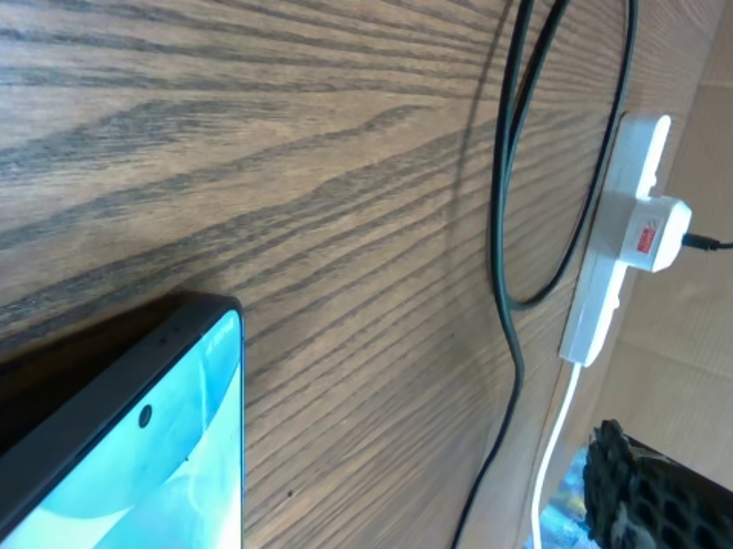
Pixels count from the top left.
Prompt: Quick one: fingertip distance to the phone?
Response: It measures 1.6 inches.

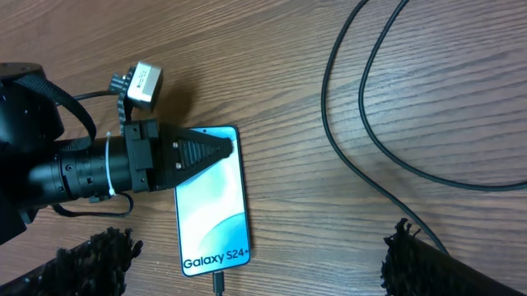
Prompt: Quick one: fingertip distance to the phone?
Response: It measures 8.7 inches.

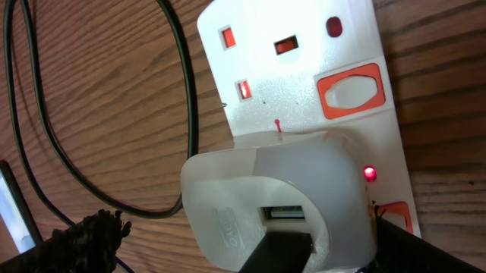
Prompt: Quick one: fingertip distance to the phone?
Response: It measures 14.8 inches.

